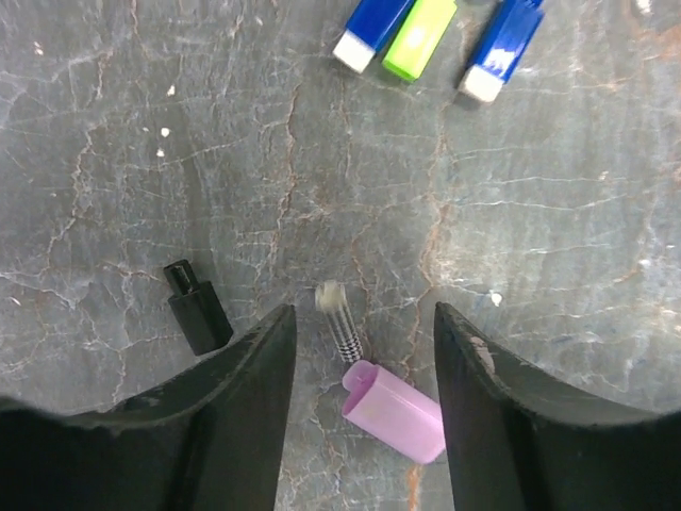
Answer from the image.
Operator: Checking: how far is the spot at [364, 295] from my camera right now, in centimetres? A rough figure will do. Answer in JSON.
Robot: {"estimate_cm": 17}
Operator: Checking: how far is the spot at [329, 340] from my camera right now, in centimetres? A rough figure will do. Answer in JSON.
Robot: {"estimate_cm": 18}
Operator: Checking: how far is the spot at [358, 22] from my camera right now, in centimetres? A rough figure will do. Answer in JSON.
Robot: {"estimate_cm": 14}
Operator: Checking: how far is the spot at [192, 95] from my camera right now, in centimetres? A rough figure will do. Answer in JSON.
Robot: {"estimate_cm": 15}
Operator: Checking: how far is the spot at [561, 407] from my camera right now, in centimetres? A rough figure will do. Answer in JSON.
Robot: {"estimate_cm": 7}
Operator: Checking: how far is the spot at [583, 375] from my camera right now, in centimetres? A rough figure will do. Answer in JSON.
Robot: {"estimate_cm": 18}
